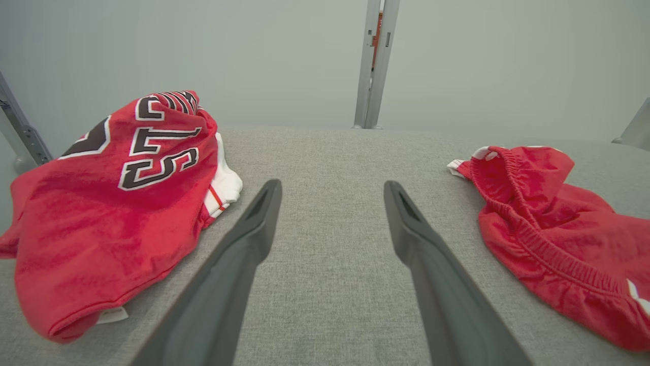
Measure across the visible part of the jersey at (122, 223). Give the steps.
True span ≈ 11.8 cm
Edge pixels: (71, 146), (160, 280)
Span in pixels = √((160 − 71)² + (280 − 146)²) = 161 px
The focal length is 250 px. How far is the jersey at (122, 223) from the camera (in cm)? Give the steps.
Depth = focal length × true span ÷ span in pixels = 250 × 11.8 ÷ 161 = 18.3 cm
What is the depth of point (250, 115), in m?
0.73
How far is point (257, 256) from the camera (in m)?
0.08
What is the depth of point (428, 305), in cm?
6.6
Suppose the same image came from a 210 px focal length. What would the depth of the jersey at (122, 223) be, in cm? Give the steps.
Depth = focal length × true span ÷ span in pixels = 210 × 11.8 ÷ 161 = 15.4 cm
